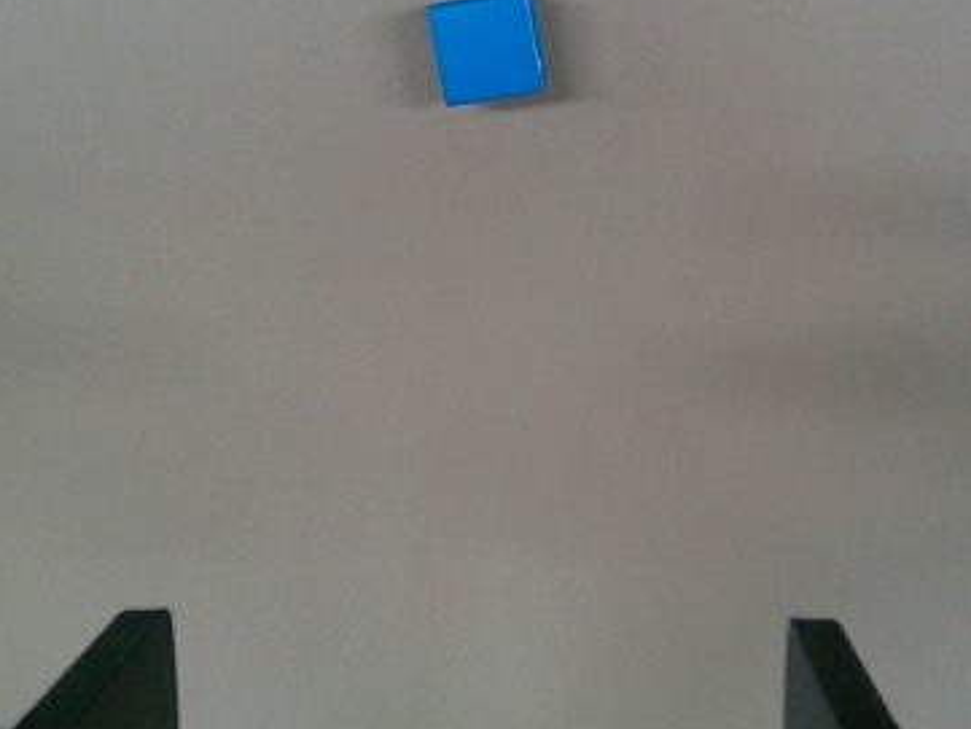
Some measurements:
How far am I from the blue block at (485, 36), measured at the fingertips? 376 millimeters.
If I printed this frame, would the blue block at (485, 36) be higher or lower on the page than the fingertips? Higher.
